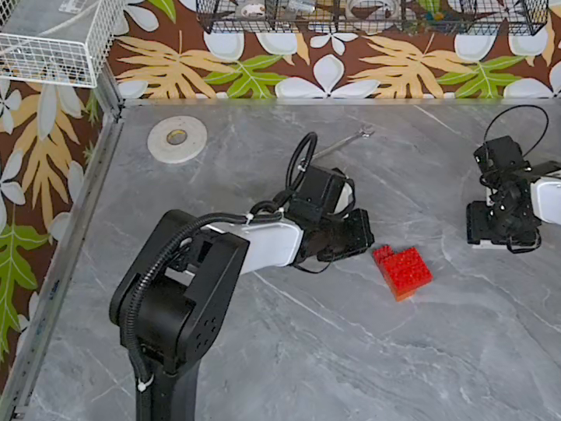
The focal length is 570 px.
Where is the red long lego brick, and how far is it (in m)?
(404, 271), 0.943 m
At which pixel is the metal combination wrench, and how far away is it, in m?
(362, 133), 1.186 m
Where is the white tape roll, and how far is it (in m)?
(175, 138), 1.157 m
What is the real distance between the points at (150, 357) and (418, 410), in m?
0.444
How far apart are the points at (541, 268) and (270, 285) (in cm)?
46.8
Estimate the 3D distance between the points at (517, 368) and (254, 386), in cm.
40.4
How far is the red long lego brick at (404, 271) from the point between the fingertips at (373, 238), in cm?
9.0
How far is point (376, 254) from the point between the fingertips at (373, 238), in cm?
3.2
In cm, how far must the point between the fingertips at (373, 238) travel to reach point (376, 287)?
8.9
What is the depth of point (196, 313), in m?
0.525
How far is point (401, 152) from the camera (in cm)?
115.0
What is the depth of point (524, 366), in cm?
88.3
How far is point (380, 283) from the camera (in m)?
0.959
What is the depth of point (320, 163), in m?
1.125
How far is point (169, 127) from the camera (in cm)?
118.1
